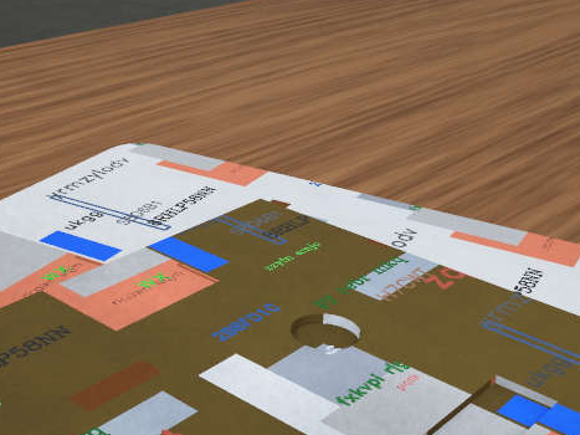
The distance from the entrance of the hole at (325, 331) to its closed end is 0.4 centimeters.
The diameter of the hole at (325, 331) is 2.4 centimeters.
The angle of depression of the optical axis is 24 degrees.
